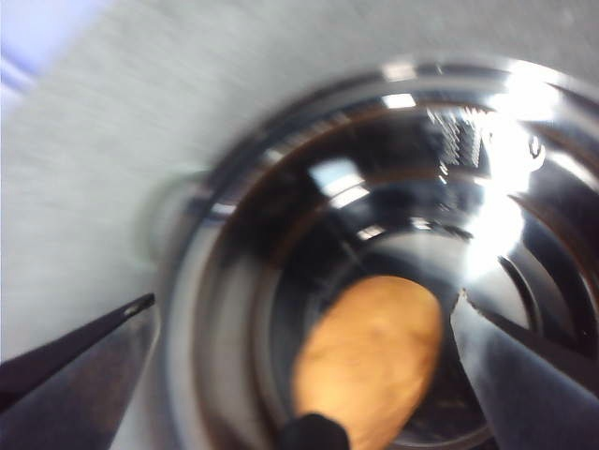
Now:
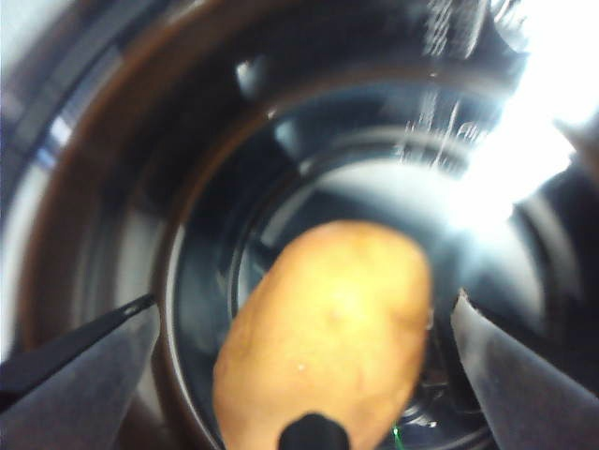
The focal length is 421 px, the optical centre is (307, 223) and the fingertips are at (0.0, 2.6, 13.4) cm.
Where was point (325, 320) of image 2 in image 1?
[369, 335]
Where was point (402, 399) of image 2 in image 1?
[417, 388]
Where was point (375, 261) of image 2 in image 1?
[403, 300]
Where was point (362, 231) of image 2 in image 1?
[396, 281]
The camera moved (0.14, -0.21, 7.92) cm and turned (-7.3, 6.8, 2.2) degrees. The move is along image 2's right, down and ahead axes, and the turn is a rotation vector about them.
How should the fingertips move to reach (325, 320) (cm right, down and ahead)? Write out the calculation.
Same point in image 1: (369, 335)
Lens distortion: small
Without the rotation = (369, 335) rotated by (7.3, -6.8, -2.2) degrees = (321, 277)
Parallax in y = 277 − 320 = -43 px
Pixels from centre = 277 − 223 = 54 px
Depth = (focal length × move down − pixels from centre × move ahead) ÷ parallax = (421 × (-0.21) − 54 × 7.92) ÷ (-43) = (-88.41 − 427.68) ÷ (-43) = -516.09 ÷ (-43) = 12.0 cm
Right of the camera = (x − centre x) × depth ÷ focal length = (325 − 307) × 12.0 ÷ 421 = 0.5 cm
Down from the camera = (y − centre y) × depth ÷ focal length = (320 − 223) × 12.0 ÷ 421 = 2.8 cm
Offset = (right, down, depth) − fingertips = (0.5, 2.8, 12.0) − (0.0, 2.6, 13.4) = (0.5, 0.2, -1.4) cm
Between the fingers? yes
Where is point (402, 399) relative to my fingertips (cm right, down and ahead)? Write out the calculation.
Same point in image 1: (417, 388)
Lens distortion: small
Without the rotation = (417, 388) rotated by (7.3, -6.8, -2.2) degrees = (367, 323)
Parallax in y = 323 − 399 = -76 px
Pixels from centre = 323 − 223 = 100 px
Depth = (focal length × move down − pixels from centre × move ahead) ÷ parallax = (421 × (-0.21) − 100 × 7.92) ÷ (-76) = (-88.41 − 792) ÷ (-76) = -880.41 ÷ (-76) = 11.6 cm
Right of the camera = (x − centre x) × depth ÷ focal length = (402 − 307) × 11.6 ÷ 421 = 2.6 cm
Down from the camera = (y − centre y) × depth ÷ focal length = (399 − 223) × 11.6 ÷ 421 = 4.8 cm
Offset = (right, down, depth) − fingertips = (2.6, 4.8, 11.6) − (0.0, 2.6, 13.4) = (2.6, 2.2, -1.8) cm
Between the fingers? maybe
